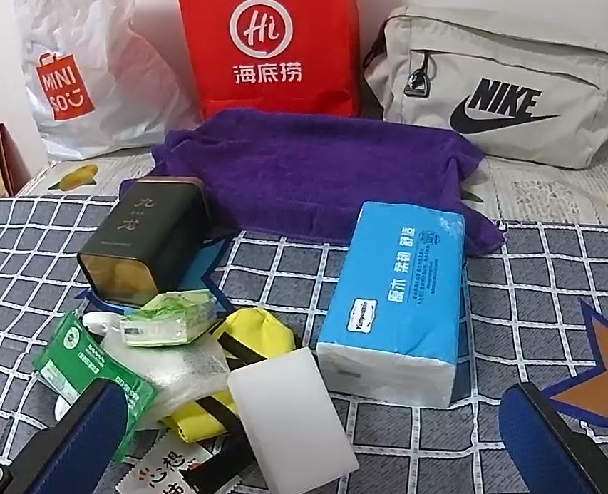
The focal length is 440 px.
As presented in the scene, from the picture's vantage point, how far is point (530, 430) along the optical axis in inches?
3.31

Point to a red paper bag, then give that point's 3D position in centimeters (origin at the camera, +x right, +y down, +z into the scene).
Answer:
(269, 29), at (-4.5, -28.2, 52.1)

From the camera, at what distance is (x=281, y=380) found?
24.9cm

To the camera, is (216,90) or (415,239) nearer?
(415,239)

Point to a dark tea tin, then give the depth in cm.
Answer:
[145,243], 34.4 cm

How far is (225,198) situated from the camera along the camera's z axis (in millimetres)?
427

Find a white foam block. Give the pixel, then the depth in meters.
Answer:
[291, 421], 0.236 meters

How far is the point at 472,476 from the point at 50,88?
25.75 inches

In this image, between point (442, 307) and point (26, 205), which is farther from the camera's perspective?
point (26, 205)

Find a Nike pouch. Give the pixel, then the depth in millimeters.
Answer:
(501, 90), 484 millimeters

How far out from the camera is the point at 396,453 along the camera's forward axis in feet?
0.832

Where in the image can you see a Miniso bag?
[77,58]

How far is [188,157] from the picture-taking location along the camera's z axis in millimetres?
523

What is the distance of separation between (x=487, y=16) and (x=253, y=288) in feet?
1.503

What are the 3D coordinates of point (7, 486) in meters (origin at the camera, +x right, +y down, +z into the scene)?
(-0.056, 0.044, 0.059)

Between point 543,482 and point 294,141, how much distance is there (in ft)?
1.769

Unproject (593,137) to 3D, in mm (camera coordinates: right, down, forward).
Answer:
(388, -150, 485)

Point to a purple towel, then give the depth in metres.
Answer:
(319,172), 0.513 metres

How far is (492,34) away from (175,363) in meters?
0.520

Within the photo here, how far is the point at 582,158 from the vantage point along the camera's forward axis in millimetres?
494

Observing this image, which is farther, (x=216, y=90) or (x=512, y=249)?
(x=216, y=90)

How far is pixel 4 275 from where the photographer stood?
1.378 feet

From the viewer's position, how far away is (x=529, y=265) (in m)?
0.365
